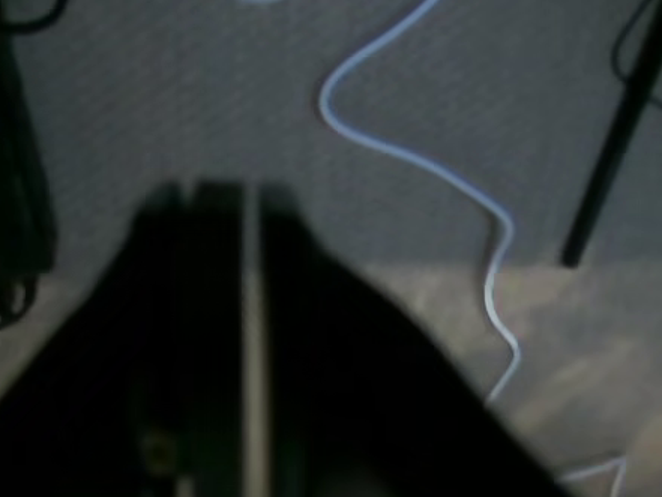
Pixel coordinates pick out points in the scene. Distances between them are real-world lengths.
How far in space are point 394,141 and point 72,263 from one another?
277mm

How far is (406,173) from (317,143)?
0.267 ft

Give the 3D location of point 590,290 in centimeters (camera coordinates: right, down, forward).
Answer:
(24.2, 4.2, 80.8)

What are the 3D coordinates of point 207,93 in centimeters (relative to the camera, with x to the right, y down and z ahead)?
(-9.2, -11.2, 60.3)

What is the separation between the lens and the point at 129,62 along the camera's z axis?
1.887ft

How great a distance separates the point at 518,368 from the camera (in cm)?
84.5

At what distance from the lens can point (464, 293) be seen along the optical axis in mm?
776

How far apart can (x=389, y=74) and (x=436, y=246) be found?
0.17 m

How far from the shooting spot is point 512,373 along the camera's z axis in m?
0.84

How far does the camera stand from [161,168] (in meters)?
0.63

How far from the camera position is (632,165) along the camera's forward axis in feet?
2.40

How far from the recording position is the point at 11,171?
0.59 m

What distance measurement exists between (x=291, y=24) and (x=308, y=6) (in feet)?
0.05

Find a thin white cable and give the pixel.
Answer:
[431,3]

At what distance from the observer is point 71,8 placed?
0.54 meters
